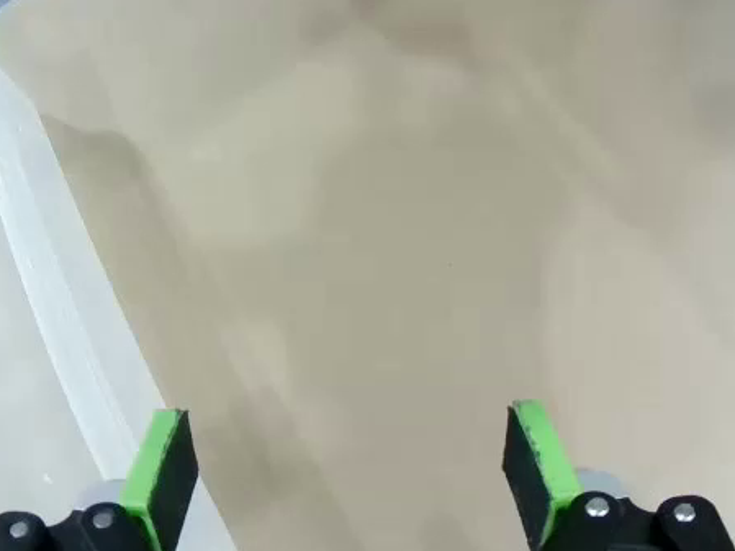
Query: Looking at this photo, what's the depth of the spot at (614, 144), in centimetres? Answer in a sentence.
Result: The camera's distance to the spot at (614, 144) comes out to 26.3 cm.
Query: Distance from the spot at (614, 144) to the spot at (441, 15), in centimetres? Answer in a sentence.
Result: The actual distance between the spot at (441, 15) and the spot at (614, 144) is close to 10.8 cm.
Query: how far away is the spot at (632, 221) from the camera in this shot
In centimetres, please. Answer in a sentence.
Result: The camera's distance to the spot at (632, 221) comes out to 25.8 cm.
